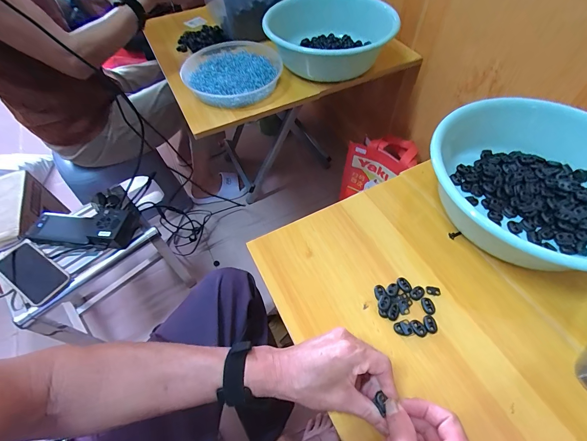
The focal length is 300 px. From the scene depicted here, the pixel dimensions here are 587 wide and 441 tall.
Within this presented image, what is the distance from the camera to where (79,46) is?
0.473 meters

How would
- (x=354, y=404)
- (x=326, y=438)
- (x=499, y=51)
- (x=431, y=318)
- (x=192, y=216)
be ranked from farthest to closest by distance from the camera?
(x=192, y=216), (x=326, y=438), (x=499, y=51), (x=431, y=318), (x=354, y=404)

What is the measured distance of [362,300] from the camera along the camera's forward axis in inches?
15.65

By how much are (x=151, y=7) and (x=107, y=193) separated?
15.62 inches

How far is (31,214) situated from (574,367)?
1053 millimetres

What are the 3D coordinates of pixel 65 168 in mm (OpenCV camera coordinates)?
(-544, -123, 710)

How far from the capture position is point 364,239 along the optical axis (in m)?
0.439

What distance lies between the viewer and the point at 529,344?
1.205 feet

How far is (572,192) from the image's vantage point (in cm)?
43.7

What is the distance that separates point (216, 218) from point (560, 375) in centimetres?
88.2

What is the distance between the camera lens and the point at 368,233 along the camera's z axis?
1.446 ft

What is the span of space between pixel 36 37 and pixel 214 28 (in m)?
0.359

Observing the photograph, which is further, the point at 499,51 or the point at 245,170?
the point at 245,170

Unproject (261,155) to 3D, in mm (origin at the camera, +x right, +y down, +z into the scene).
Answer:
(-117, -235, 1073)

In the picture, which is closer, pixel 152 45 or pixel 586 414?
pixel 586 414

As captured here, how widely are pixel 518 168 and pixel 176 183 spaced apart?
2.781 ft

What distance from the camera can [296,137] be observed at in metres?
1.083

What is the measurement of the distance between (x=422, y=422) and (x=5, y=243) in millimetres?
839

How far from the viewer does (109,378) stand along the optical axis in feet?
0.923

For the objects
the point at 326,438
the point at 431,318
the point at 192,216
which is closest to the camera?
the point at 431,318

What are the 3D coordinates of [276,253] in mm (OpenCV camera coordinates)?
(-26, 49, 438)

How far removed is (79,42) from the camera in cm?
46.7

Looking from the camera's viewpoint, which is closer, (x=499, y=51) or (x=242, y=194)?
(x=499, y=51)
